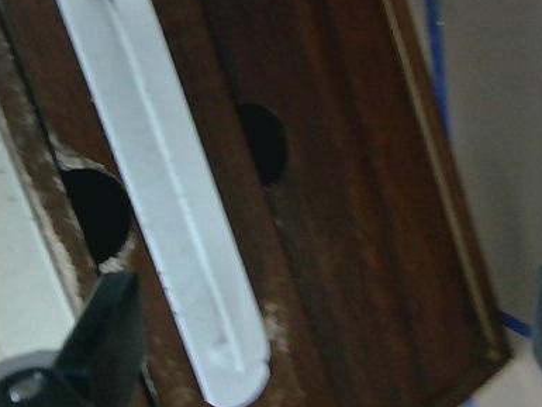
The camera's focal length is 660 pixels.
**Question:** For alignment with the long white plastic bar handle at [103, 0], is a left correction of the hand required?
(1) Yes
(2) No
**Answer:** (1) Yes

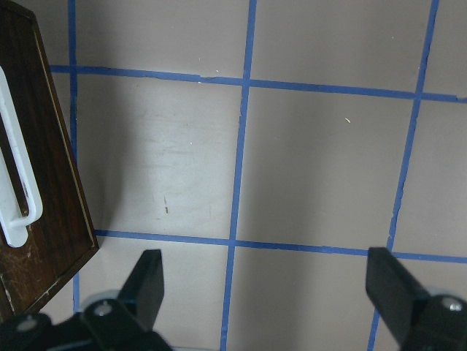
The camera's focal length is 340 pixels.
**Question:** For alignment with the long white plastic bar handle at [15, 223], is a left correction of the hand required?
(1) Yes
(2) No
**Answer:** (1) Yes

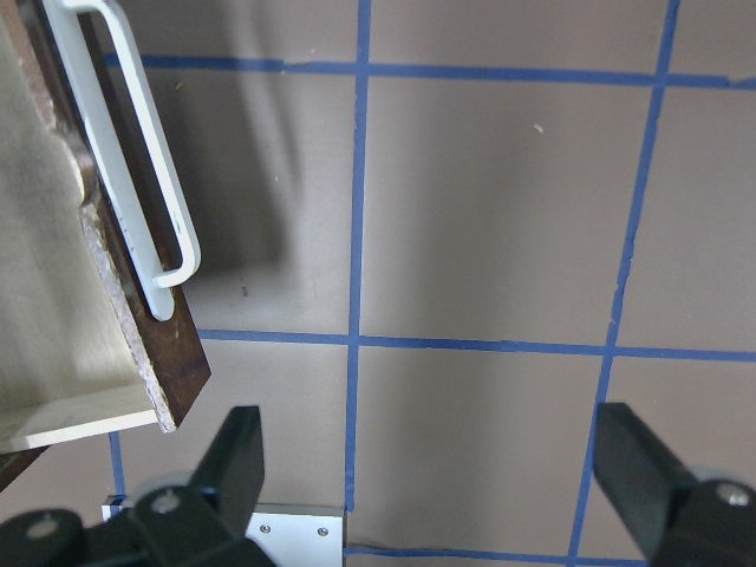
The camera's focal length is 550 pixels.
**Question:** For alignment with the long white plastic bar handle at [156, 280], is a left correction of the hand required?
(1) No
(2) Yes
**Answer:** (2) Yes

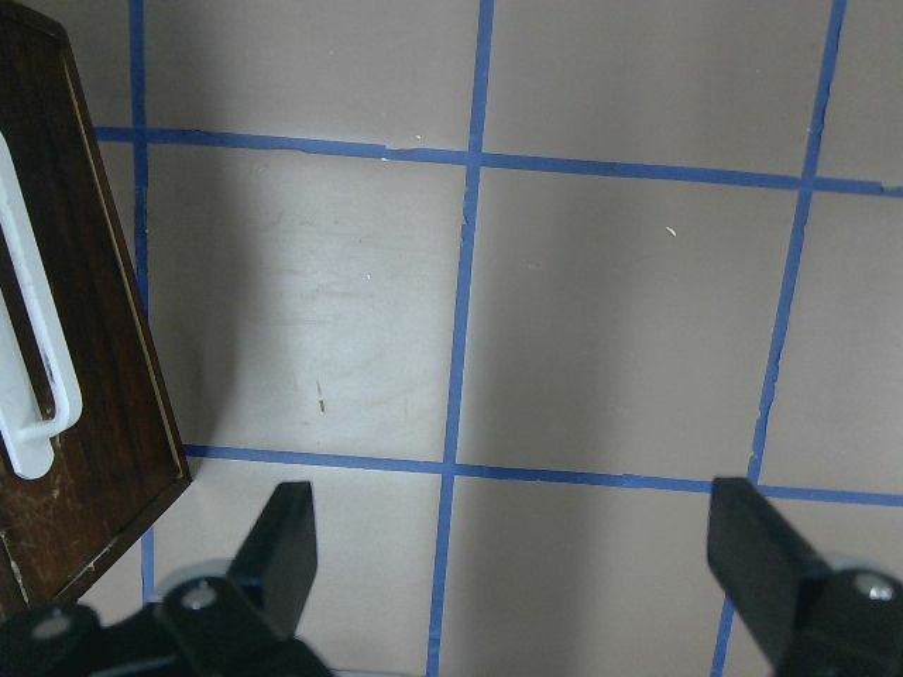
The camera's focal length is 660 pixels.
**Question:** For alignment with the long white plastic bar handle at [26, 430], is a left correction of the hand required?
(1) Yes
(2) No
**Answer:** (1) Yes

